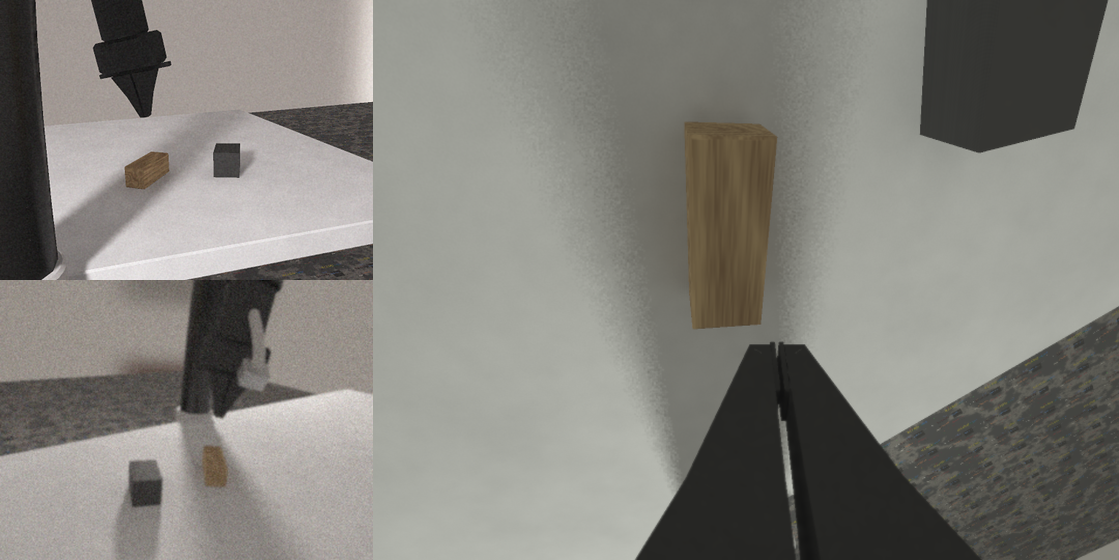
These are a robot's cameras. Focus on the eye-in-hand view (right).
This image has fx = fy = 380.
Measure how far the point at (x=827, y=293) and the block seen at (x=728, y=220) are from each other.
8.8 centimetres.
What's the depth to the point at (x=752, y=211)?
14.0 centimetres.
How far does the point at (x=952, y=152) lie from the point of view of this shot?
17.7 centimetres.
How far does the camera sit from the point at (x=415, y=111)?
13.2 centimetres.
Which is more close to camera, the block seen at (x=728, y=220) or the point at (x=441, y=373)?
The block seen at (x=728, y=220).
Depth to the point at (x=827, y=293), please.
20.6 centimetres.
